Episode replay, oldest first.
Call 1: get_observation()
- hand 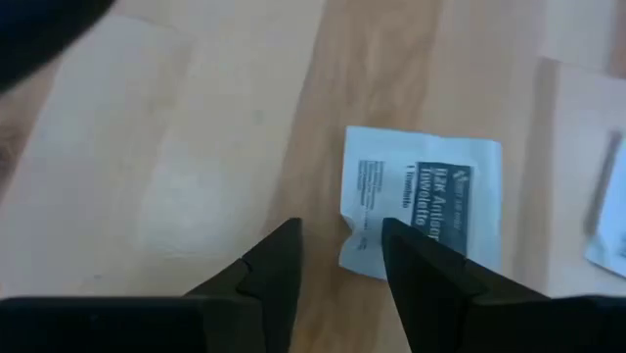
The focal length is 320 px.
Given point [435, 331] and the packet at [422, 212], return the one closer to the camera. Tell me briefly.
The nearer one is point [435, 331].

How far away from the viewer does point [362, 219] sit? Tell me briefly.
I'd estimate 4.7 in.

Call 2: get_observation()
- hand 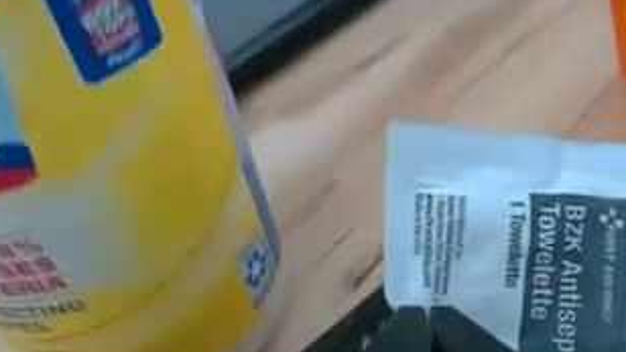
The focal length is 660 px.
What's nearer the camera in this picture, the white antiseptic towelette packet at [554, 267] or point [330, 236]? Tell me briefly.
Should be the white antiseptic towelette packet at [554, 267].

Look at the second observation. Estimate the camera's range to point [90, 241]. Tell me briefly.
Somewhere near 7.3 in.

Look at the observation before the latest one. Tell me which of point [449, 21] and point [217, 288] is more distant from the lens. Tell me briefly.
Point [449, 21] is the more distant one.

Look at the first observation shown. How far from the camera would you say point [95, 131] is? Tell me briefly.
Approximately 4.8 in.

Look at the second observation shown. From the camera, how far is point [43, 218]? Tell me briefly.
It's 6.9 in away.

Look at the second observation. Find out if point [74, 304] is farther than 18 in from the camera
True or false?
false

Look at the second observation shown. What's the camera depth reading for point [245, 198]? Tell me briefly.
8.8 in.

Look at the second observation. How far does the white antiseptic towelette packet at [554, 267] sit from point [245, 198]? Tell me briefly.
Roughly 4.9 in.

